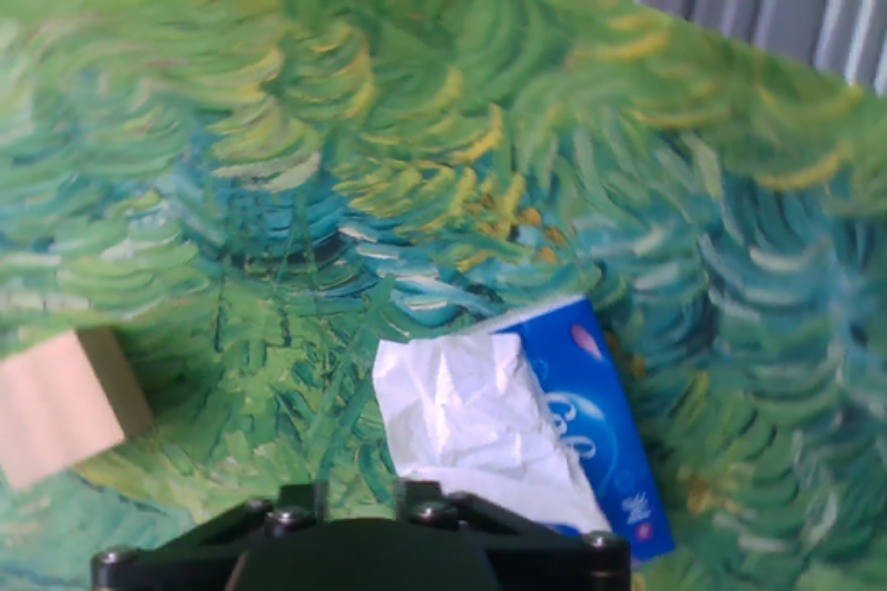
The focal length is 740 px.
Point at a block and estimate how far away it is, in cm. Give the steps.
Location: (58, 401)
Edges: (32, 348), (85, 459)
Apparent span = sqrt((85 - 32)^2 + (459 - 348)^2) = 123 px
Actual span ≈ 5.8 cm
Depth = focal length * actual span / apparent span = 740 * 5.8 / 123 = 34.9 cm
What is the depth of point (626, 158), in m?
0.424
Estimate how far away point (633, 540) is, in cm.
37.6
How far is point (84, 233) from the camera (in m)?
0.407
